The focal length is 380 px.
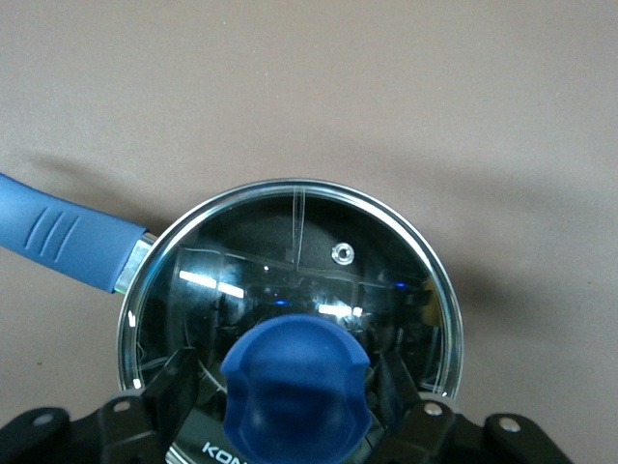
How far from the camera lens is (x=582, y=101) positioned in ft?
0.93

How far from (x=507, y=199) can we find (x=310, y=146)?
6.05 inches

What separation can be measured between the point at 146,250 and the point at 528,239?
0.27 metres

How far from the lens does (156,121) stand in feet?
0.86

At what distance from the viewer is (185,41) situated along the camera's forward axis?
0.26 meters

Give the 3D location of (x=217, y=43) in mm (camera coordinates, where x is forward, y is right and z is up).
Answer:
(264, -67, 137)

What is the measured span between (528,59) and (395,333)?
0.23 m

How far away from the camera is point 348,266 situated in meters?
0.19

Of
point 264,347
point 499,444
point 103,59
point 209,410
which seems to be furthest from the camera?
point 103,59

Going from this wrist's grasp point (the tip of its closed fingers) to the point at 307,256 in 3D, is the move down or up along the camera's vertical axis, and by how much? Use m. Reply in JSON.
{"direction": "up", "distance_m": 0.052}

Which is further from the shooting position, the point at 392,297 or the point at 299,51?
the point at 299,51

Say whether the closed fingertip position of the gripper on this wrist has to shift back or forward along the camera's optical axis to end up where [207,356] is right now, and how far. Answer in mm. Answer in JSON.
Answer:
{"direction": "forward", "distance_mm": 24}

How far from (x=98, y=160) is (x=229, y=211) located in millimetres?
138

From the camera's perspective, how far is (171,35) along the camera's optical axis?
0.26 m

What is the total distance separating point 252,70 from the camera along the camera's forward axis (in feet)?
0.87

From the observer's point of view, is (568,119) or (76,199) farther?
(568,119)

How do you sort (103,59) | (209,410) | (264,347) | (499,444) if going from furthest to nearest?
(103,59)
(209,410)
(264,347)
(499,444)

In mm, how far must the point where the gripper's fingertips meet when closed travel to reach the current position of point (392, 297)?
69

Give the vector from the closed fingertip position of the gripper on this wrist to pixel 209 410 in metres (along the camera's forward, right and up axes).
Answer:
(0.021, -0.041, -0.024)

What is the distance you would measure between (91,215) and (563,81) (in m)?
0.33

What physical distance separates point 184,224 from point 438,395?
0.13 meters

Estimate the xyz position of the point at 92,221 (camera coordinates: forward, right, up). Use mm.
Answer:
(182, -108, 7)

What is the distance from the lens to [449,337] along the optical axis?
19.3 cm

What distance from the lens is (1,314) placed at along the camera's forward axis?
259 millimetres

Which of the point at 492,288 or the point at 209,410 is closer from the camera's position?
the point at 209,410

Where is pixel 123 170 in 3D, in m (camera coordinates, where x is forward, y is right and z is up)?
(0.261, -0.132, 0.046)

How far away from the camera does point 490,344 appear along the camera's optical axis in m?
0.28
